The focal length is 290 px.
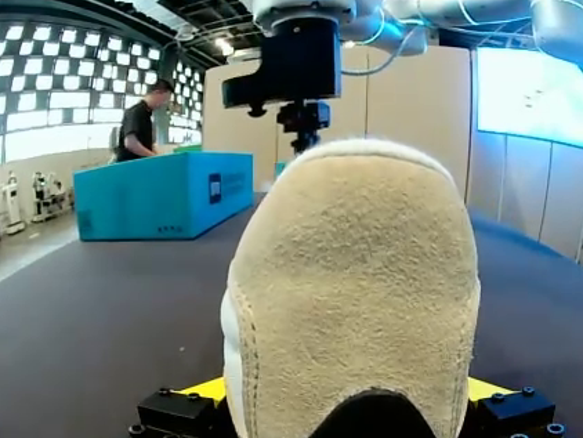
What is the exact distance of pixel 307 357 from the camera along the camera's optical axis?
0.064 metres

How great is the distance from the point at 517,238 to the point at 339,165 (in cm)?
56.4

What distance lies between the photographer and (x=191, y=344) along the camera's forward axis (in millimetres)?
185

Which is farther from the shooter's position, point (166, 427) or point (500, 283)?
point (500, 283)

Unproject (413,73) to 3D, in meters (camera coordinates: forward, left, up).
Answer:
(1.928, -0.870, 1.166)

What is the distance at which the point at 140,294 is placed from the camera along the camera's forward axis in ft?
0.868

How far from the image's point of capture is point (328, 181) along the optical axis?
0.230 feet

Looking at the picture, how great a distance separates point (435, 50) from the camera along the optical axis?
1808 mm

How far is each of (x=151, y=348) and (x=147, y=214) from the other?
33.7 centimetres

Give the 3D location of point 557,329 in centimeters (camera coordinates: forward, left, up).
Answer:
(15.6, -22.2, -8.6)

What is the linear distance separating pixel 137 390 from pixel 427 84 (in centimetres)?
236.9

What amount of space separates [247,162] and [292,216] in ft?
2.269

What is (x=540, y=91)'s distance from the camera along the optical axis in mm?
1241

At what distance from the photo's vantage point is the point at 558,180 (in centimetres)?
169.2

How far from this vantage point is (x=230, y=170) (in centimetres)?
62.5

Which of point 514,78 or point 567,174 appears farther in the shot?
point 567,174

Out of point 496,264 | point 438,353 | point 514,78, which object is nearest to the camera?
point 438,353

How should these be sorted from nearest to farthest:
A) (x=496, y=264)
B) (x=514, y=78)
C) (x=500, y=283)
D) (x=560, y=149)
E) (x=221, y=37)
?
(x=500, y=283) < (x=496, y=264) < (x=514, y=78) < (x=560, y=149) < (x=221, y=37)

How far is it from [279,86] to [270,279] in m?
0.218

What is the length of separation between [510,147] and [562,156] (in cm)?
54.8

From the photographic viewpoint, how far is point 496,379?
12.3 centimetres

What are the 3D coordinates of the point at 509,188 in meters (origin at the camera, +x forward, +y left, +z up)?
(1.885, -1.725, 0.320)
